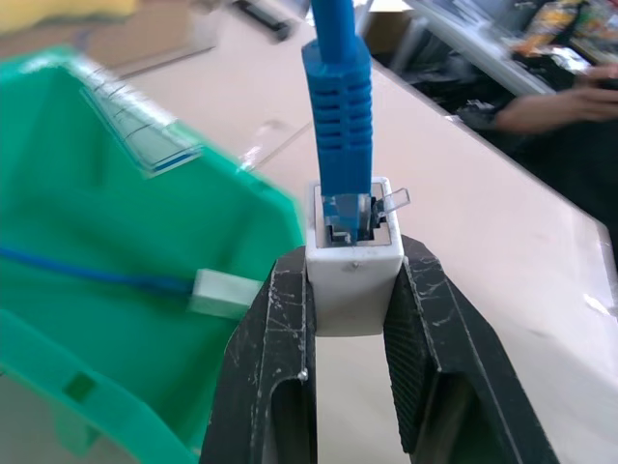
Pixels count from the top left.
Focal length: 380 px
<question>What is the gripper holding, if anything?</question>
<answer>The gripper is holding a small white plastic coupler with a blue cable plugged into it.</answer>
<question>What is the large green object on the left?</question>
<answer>It is an open green plastic bin.</answer>
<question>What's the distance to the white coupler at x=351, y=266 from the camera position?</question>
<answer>3 inches.</answer>
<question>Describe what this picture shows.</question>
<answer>A black two-fingered gripper pinches a white coupler attached to a blue cable above a pale tabletop, with a green bin on the left and a person's hand in the blurry background.</answer>
